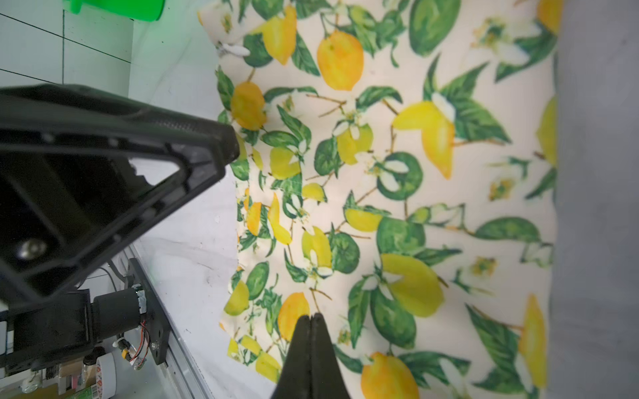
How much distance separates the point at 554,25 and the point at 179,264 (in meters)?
0.371

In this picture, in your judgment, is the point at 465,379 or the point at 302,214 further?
the point at 302,214

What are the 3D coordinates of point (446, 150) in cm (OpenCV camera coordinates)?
(4.9, -1.6, 8.1)

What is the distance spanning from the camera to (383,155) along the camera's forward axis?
3.85 inches

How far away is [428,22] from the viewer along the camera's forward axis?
0.255 ft

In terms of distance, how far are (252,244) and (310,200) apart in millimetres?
68

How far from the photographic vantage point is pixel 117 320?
336mm

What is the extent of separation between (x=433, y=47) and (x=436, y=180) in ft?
0.145

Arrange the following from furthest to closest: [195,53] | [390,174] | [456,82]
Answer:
[195,53] > [390,174] > [456,82]

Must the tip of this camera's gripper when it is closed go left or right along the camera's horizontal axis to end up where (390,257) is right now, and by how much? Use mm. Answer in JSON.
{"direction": "right", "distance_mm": 38}

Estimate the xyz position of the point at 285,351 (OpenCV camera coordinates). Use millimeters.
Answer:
(-17, 96, 149)

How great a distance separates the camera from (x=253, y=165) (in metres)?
0.153

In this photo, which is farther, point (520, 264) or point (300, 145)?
point (300, 145)

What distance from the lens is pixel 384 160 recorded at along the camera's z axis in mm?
98

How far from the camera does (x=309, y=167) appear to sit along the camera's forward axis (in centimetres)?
12.6

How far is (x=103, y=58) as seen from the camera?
1.544 feet

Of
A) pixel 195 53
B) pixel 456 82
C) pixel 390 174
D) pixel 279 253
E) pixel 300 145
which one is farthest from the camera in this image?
pixel 195 53

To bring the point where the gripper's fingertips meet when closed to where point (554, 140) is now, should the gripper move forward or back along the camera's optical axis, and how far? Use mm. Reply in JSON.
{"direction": "back", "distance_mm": 29}

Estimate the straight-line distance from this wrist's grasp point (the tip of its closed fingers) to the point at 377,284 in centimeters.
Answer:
3.9

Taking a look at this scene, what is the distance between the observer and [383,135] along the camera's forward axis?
0.316ft

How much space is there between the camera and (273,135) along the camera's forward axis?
134mm

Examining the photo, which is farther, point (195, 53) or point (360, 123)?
point (195, 53)

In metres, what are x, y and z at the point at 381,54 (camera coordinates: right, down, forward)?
(0.029, -0.055, 0.091)

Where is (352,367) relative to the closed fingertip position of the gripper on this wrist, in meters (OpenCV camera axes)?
(0.023, 0.034, 0.024)

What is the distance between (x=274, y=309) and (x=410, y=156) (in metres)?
0.126

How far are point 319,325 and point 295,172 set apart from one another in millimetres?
78

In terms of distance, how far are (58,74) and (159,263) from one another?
41.9 centimetres
